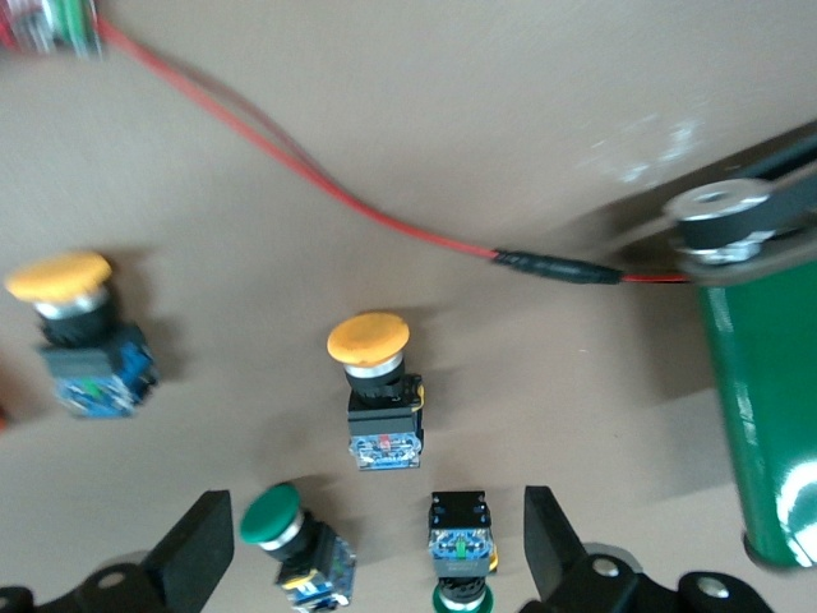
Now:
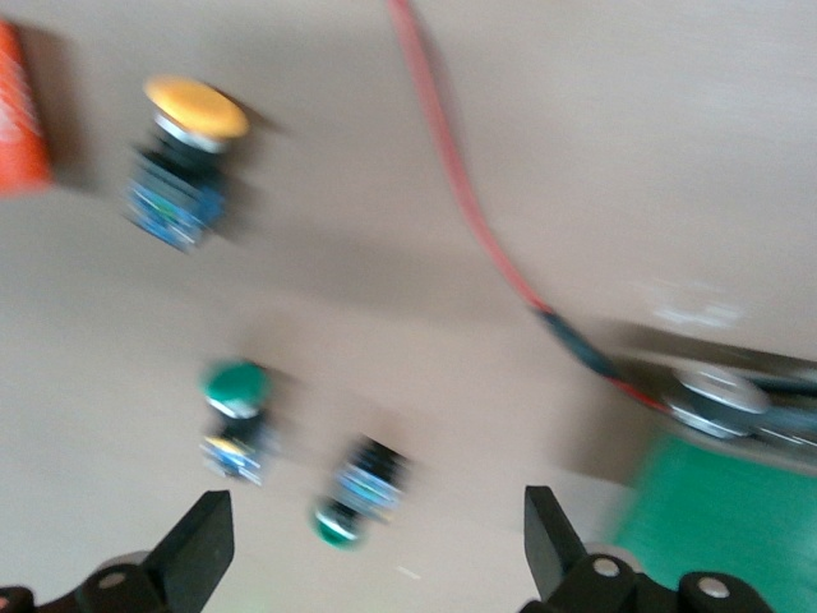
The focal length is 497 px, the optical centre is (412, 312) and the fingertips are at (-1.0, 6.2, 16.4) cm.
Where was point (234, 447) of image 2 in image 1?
[307, 579]
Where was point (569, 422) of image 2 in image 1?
[617, 350]
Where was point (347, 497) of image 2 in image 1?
[450, 567]
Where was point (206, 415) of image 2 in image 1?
[273, 561]
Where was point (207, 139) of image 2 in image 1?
[81, 299]
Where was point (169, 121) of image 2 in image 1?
[40, 304]
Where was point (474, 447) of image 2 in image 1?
[545, 439]
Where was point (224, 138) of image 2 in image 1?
[95, 288]
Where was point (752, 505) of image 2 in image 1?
out of view
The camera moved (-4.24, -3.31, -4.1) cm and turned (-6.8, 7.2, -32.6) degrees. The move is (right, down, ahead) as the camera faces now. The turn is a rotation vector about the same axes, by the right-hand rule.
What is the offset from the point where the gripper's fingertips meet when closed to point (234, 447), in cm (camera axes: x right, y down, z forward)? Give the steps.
Match in image 1: (307, 579)
Lens distortion: small
Corrected for the turn = (307, 579) rotated by (6.8, -7.2, 32.6) degrees = (135, 407)
Disparity in x = 135 − 234 = -99 px
Pixels from centre = 135 − 412 = -277 px
Depth = (focal length × move right − pixels from centre × move ahead) / disparity = (497 × (-4.24) − (-277) × (-4.1)) / (-99) = (-2107.28 − 1135.7) / (-99) = -3242.98 / (-99) = 32.8 cm
Right of the camera ≈ -11.9 cm
Down from the camera ≈ 9.0 cm
Offset = (right, down, depth) − fingertips = (-11.9, 9.0, 32.8) − (-1.0, 6.2, 16.4) = (-10.9, 2.8, 16.4) cm
Between the fingers? no
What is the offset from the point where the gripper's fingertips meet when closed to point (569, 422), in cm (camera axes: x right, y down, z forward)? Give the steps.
Match in image 1: (617, 350)
Lens distortion: small
Corrected for the turn = (617, 350) rotated by (6.8, -7.2, 32.6) degrees = (515, 376)
Disparity in x = 515 − 569 = -54 px
Pixels from centre = 515 − 412 = 103 px
Depth = (focal length × move right − pixels from centre × move ahead) / disparity = (497 × (-4.24) − 103 × (-4.1)) / (-54) = (-2107.28 − (-422.3)) / (-54) = -1684.98 / (-54) = 31.2 cm
Right of the camera = (x − centre x) × depth / focal length = (569 − 412) × 31.2 / 497 = 9.9 cm
Down from the camera = (y − centre y) × depth / focal length = (422 − 312) × 31.2 / 497 = 6.9 cm
Offset = (right, down, depth) − fingertips = (9.9, 6.9, 31.2) − (-1.0, 6.2, 16.4) = (10.9, 0.7, 14.8) cm
Between the fingers? no
